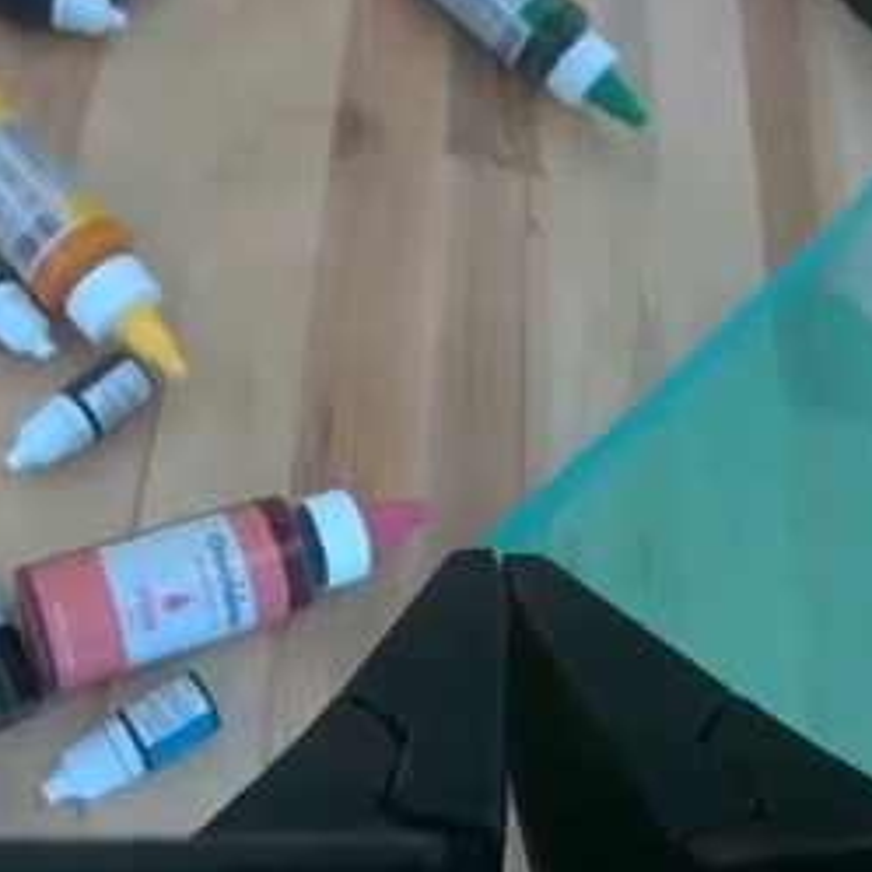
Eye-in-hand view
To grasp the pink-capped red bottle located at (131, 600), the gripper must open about 0.03 metres.
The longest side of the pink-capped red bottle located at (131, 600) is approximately 0.12 metres.
